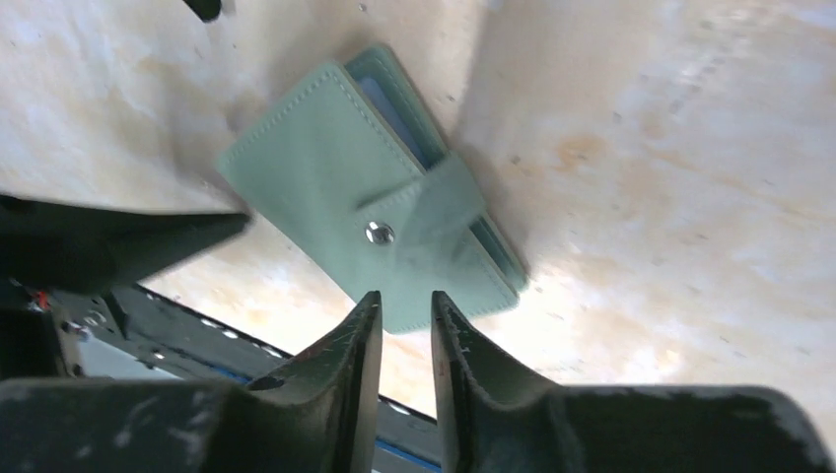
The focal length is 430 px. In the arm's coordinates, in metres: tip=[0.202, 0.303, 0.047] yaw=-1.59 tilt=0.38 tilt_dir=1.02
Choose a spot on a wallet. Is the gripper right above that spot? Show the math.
Wallet: pixel (343, 168)
Going straight down, the gripper lands at: (419, 273)
Gap right in the image: about -0.026 m
Gap up in the image: about 0.041 m
Image right, in the arm's axes = (cos(yaw), sin(yaw)) = (cos(-1.59), sin(-1.59)) = (-0.019, -1.000)
Image up, in the arm's axes = (-sin(yaw), cos(yaw)) = (1.000, -0.019)
Move = gap right * image right + gap up * image up = -0.026 * (-0.019, -1.000) + 0.041 * (1.000, -0.019) = (0.041, 0.025) m
Goal = tip + move = (0.202, 0.303) + (0.041, 0.025) = (0.243, 0.328) m
Length of the move = sqrt(0.041^2 + 0.025^2) = 0.048 m
Lined up (within 0.02 m)? 0.048 >= 0.02, so no
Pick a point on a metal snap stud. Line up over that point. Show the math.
Metal snap stud: pixel (379, 231)
Going straight down, the gripper lands at: (419, 273)
Gap right in the image: about -0.014 m
Gap up in the image: about 0.018 m
Image right, in the arm's axes = (cos(yaw), sin(yaw)) = (cos(-1.59), sin(-1.59)) = (-0.019, -1.000)
Image up, in the arm's axes = (-sin(yaw), cos(yaw)) = (1.000, -0.019)
Move = gap right * image right + gap up * image up = -0.014 * (-0.019, -1.000) + 0.018 * (1.000, -0.019) = (0.018, 0.014) m
Goal = tip + move = (0.202, 0.303) + (0.018, 0.014) = (0.220, 0.317) m
Length of the move = sqrt(0.018^2 + 0.014^2) = 0.023 m
Already lined up (within 0.02 m)? 0.023 >= 0.02, so no
